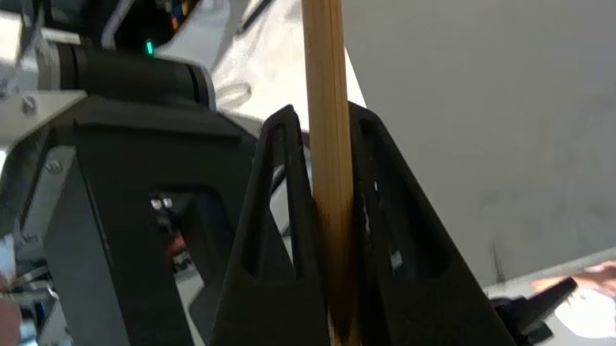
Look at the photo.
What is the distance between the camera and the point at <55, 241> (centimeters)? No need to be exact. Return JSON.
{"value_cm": 42}
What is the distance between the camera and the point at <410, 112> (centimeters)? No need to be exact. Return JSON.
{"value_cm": 17}
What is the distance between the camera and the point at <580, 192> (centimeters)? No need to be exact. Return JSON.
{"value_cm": 14}
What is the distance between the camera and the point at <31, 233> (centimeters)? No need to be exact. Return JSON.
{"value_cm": 43}
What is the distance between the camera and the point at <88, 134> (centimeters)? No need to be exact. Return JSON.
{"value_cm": 39}
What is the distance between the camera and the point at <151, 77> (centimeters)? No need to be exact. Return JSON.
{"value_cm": 51}
